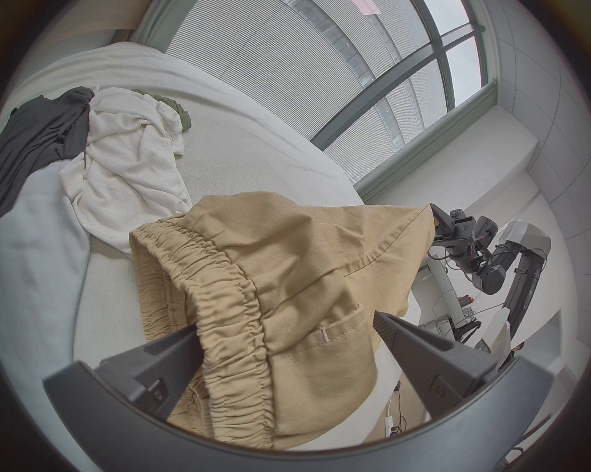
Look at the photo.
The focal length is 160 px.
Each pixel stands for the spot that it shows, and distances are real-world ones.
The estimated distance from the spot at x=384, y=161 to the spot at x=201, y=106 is 183.4 cm.
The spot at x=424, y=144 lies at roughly 131.8 cm from the camera.
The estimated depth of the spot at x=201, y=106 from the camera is 31.3 cm.
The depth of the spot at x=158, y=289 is 10.8 cm.
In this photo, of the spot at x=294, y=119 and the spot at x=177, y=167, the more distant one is the spot at x=294, y=119.
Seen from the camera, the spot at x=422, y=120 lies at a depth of 116.4 cm.
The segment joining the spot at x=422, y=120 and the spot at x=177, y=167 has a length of 213.1 cm.
